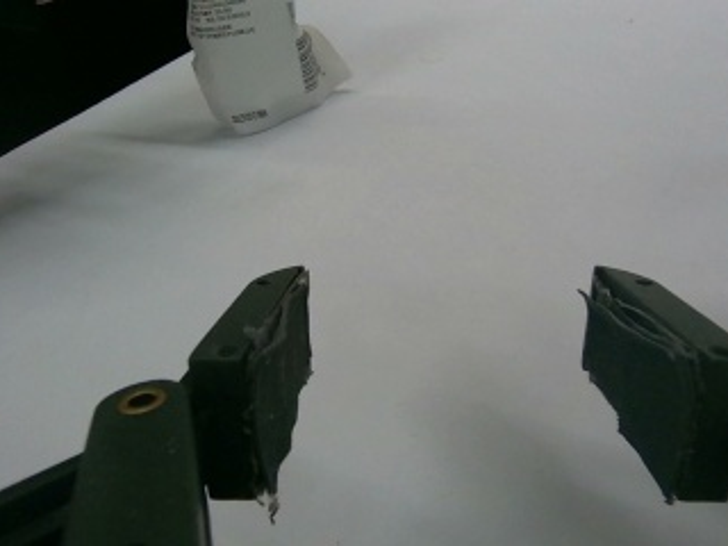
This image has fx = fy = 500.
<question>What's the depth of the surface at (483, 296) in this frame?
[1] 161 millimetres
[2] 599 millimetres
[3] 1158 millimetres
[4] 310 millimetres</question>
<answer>[1] 161 millimetres</answer>
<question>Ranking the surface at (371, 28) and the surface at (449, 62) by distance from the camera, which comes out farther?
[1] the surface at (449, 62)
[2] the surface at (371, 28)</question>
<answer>[2] the surface at (371, 28)</answer>
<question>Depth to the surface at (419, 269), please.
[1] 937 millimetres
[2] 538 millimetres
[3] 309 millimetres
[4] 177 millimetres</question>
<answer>[4] 177 millimetres</answer>
